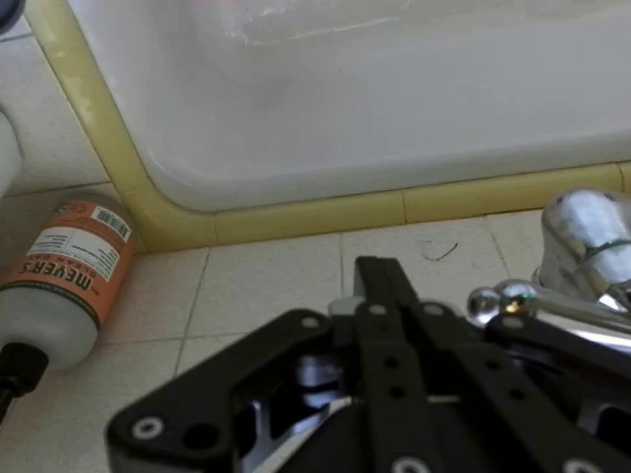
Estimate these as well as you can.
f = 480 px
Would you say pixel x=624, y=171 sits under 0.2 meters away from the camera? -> Nope
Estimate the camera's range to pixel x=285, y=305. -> About 0.334 meters
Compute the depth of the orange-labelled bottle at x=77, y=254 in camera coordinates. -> About 0.310 meters
